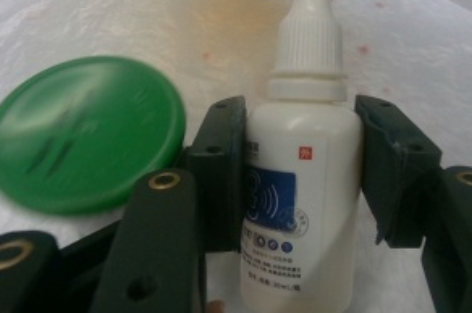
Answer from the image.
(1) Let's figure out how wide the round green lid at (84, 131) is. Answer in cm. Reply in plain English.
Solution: About 3.8 centimetres across.
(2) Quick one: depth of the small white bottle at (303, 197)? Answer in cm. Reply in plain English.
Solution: Around 7.9 centimetres.
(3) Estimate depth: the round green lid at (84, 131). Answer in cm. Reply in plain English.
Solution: 7.2 centimetres from the camera.
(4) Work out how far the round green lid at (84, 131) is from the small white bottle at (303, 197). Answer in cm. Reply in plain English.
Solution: That's roughly 4.8 centimetres.
